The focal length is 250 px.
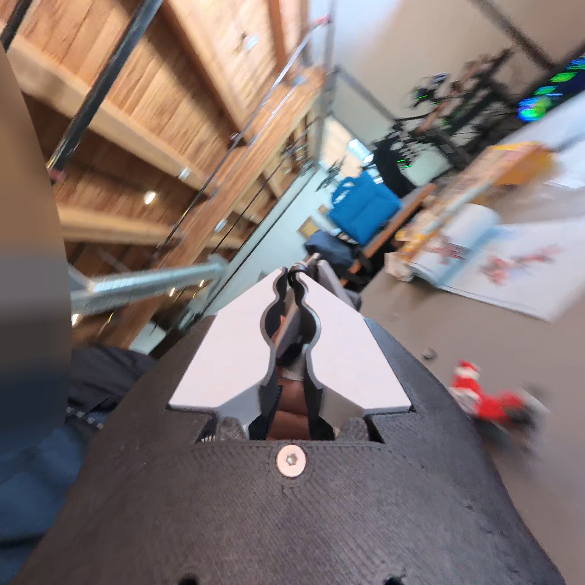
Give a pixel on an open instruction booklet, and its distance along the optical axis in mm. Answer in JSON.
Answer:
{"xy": [506, 262], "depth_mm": 317}

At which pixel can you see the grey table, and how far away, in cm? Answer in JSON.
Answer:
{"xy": [443, 319], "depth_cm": 34.2}

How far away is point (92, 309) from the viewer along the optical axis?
9.473 ft

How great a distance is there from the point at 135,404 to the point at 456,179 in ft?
2.462

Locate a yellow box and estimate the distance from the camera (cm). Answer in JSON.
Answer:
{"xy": [512, 168], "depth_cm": 40.9}

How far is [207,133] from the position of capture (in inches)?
154.61

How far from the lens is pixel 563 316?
21.3cm

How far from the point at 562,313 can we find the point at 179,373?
30.5 cm

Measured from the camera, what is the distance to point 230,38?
3.063m

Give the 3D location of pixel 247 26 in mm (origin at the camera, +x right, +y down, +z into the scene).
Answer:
(-577, -3393, 3132)

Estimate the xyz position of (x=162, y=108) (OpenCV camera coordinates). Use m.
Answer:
(-1.577, -2.223, 2.972)

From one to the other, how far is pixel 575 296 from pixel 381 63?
14.924 feet

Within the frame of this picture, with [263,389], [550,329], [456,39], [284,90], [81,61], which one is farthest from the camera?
[284,90]

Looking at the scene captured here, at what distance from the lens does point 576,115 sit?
1.431ft

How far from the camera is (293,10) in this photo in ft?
10.411

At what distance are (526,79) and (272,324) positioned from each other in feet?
11.675

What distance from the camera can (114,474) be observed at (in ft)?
0.168

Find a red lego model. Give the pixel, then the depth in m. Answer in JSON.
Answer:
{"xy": [494, 405], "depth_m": 0.178}

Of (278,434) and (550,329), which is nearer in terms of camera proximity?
(278,434)

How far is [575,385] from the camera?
0.568 feet

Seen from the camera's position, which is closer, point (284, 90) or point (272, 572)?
point (272, 572)
